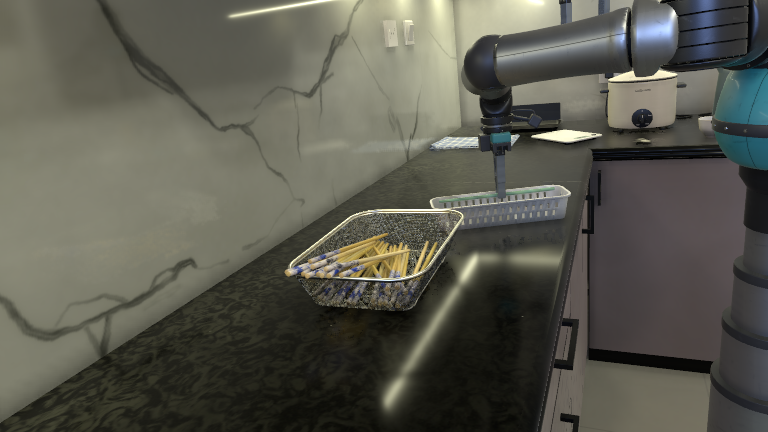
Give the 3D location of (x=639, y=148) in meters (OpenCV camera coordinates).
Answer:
(0.851, -0.225, 1.757)

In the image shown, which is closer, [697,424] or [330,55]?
[330,55]

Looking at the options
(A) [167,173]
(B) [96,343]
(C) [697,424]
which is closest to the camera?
(B) [96,343]

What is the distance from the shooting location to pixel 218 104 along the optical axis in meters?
1.030

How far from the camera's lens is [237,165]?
3.557 feet

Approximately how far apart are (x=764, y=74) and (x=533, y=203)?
1.659ft

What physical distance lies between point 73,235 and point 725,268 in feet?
6.250

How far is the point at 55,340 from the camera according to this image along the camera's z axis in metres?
0.736

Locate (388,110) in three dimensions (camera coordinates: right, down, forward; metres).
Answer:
(0.015, -0.359, 1.797)

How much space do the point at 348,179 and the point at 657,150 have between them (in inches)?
40.42

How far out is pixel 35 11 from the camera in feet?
2.309

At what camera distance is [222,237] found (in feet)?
3.432

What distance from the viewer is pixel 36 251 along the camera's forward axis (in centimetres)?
71.0

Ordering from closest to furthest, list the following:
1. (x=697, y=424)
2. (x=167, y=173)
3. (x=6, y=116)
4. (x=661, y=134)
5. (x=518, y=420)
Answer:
(x=518, y=420), (x=6, y=116), (x=167, y=173), (x=697, y=424), (x=661, y=134)

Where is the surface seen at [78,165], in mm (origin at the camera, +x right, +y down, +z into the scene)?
(-442, -73, 763)

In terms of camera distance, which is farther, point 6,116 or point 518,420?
point 6,116

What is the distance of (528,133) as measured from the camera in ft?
7.366

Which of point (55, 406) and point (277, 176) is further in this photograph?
point (277, 176)

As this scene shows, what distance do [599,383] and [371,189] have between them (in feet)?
3.754

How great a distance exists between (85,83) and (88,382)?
0.429m

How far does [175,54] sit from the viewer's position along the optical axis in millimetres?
928

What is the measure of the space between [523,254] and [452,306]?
239mm

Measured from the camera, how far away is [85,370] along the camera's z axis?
2.532 ft
